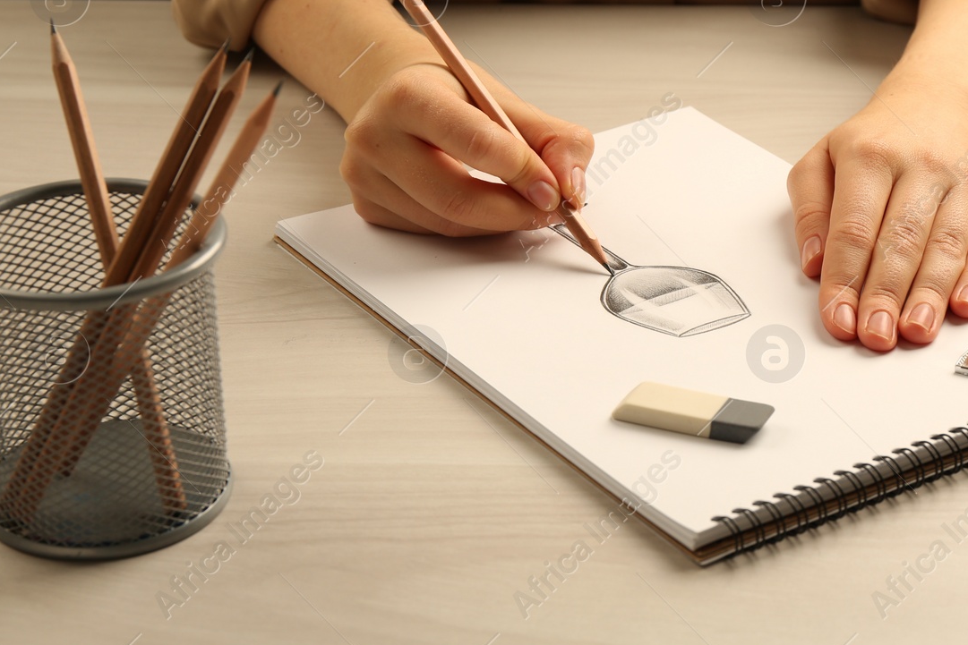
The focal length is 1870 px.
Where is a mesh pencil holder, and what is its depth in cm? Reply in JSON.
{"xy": [86, 380], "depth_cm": 58.4}
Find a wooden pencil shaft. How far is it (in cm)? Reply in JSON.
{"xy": [107, 259], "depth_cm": 60.4}
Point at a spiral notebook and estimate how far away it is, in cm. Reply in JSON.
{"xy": [714, 344], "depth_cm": 70.6}
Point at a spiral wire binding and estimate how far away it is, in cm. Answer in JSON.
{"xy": [933, 464], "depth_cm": 64.5}
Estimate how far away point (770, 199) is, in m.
0.828
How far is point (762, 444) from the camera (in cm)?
64.6
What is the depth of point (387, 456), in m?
0.658
